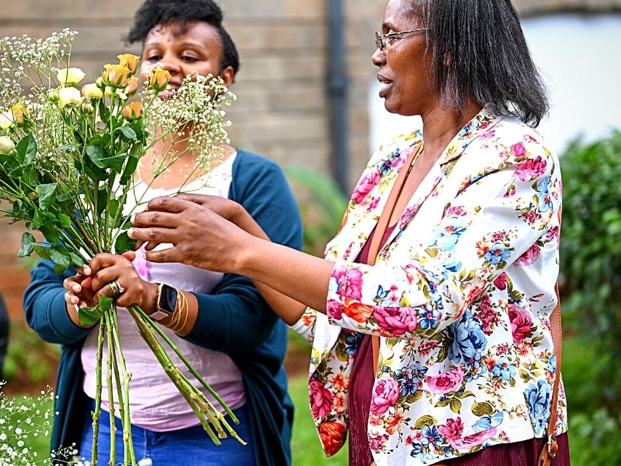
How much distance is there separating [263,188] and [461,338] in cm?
77

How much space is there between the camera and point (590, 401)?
224 inches

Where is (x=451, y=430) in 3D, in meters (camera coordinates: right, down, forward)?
(0.30, 0.42, 1.92)

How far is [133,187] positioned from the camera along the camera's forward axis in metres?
2.04

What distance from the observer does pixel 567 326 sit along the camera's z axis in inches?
284

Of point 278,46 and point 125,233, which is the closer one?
point 125,233

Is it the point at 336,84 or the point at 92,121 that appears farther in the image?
the point at 336,84

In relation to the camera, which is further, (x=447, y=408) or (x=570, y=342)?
(x=570, y=342)

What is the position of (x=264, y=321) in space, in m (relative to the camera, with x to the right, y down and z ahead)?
(-0.12, 0.23, 2.38)

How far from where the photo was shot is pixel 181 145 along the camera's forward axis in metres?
2.48

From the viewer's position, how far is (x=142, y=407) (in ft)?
7.70

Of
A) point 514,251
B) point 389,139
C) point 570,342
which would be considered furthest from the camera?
point 570,342

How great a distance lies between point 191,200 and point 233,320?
353 mm

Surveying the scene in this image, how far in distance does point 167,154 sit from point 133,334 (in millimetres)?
477

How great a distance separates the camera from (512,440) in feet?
6.31

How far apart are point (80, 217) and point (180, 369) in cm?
55

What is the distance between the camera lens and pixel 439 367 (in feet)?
6.39

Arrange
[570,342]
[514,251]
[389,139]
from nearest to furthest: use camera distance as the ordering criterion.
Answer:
1. [514,251]
2. [389,139]
3. [570,342]

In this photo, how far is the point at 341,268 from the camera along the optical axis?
6.02 ft

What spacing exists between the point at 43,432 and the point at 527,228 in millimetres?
1099

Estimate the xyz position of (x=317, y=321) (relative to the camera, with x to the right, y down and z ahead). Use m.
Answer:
(0.02, 0.23, 2.30)

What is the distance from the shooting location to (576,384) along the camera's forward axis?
6.16 metres

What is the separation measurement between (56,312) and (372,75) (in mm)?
6359
